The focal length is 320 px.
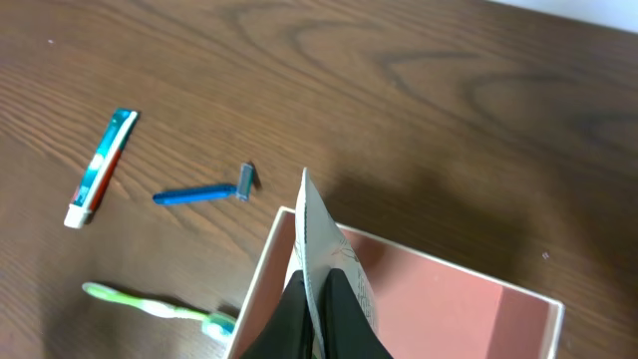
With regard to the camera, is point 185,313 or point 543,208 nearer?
point 543,208

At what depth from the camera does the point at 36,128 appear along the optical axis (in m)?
0.408

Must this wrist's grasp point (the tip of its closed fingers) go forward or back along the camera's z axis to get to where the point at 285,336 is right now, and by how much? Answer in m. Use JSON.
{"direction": "back", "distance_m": 0.034}

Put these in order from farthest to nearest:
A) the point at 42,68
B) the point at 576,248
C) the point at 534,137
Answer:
1. the point at 42,68
2. the point at 534,137
3. the point at 576,248

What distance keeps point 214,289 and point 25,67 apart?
1.325 ft

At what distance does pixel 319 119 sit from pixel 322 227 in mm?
260

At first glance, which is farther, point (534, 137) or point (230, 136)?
point (230, 136)

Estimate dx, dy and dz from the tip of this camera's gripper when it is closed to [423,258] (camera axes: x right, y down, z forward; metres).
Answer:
(0.099, 0.040, 0.203)

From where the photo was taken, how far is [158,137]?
376 millimetres

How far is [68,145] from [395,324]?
0.428 metres

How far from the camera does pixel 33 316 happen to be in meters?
0.355

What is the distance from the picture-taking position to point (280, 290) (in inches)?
10.32

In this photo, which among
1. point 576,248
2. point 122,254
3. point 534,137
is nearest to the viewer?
point 576,248

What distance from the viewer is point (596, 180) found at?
0.289 metres

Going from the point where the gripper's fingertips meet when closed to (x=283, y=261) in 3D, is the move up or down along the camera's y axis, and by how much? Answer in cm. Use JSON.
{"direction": "down", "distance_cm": 3.1}

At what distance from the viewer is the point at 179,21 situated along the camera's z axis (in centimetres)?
40.4

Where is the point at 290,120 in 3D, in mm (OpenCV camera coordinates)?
(-28, -63, 351)

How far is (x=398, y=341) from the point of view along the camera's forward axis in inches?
11.31

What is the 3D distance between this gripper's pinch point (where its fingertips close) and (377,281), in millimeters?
223

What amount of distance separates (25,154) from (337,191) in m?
0.397

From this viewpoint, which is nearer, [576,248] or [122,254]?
[576,248]

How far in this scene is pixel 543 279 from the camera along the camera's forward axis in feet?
0.920

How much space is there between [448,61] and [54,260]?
19.20 inches

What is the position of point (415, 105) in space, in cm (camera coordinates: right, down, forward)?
(10.2, -7.5, 33.2)

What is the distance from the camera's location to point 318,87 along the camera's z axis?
354 mm

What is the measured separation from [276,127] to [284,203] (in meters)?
0.085

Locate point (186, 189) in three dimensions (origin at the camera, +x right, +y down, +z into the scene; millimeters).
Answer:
(-140, 13, 351)
